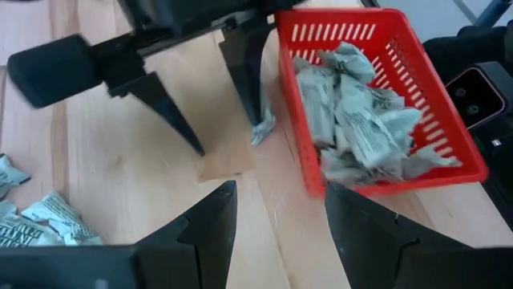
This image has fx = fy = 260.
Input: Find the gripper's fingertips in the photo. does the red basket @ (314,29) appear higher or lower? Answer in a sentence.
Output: In the photo, the red basket @ (314,29) appears higher than the gripper's fingertips.
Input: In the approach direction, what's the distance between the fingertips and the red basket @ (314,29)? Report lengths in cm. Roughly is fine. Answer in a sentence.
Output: The remaining forward travel before the fingers are even with the red basket @ (314,29) is 13 cm.
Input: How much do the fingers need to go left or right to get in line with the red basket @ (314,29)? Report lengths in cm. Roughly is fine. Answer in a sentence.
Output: The sideways correction needed to align the end effector with the red basket @ (314,29) is 3 cm to the right.
